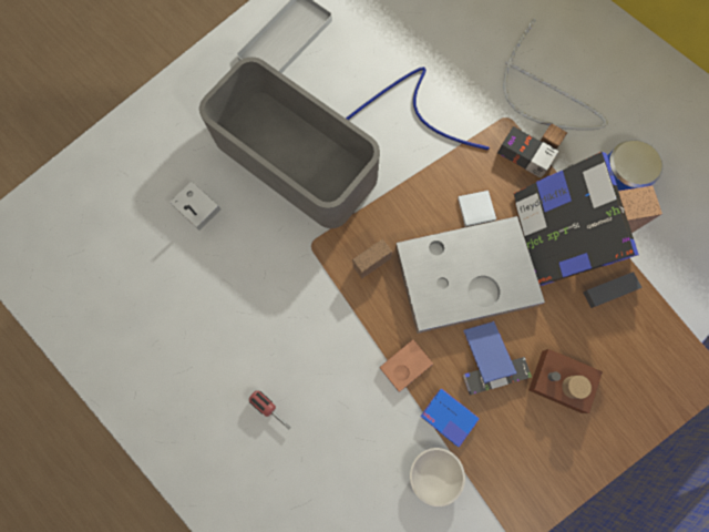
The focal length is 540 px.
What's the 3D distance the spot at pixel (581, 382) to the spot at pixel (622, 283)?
18.5cm.
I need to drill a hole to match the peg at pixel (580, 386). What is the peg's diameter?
3.2cm.
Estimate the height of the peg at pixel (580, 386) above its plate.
2.6cm.
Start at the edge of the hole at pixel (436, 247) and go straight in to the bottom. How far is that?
1.7cm.
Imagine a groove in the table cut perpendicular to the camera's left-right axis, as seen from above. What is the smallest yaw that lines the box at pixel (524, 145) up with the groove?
55 deg.
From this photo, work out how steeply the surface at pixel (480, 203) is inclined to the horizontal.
0 deg.
